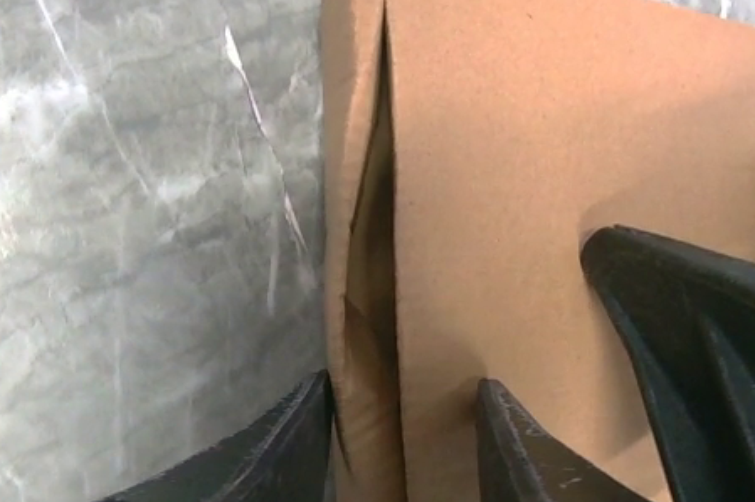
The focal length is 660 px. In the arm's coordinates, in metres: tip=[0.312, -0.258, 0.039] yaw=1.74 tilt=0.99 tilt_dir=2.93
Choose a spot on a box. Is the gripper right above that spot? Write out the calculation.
Box: at (517, 108)
Where the gripper would land: (403, 391)
Error right in the image ~ 0.027 m
Error up in the image ~ 0.067 m
Image right, in the arm's axes = (cos(yaw), sin(yaw)) = (cos(1.74), sin(1.74)) = (-0.168, 0.986)
Image up, in the arm's axes = (-sin(yaw), cos(yaw)) = (-0.986, -0.168)
Move = error right * image right + error up * image up = 0.027 * (-0.168, 0.986) + 0.067 * (-0.986, -0.168) = (-0.071, 0.015) m
Target = tip + move = (0.312, -0.258) + (-0.071, 0.015) = (0.241, -0.243) m
Length of the move = sqrt((-0.071)**2 + 0.015**2) = 0.073 m
Lined up (within 0.02 m)? 0.073 >= 0.02, so no
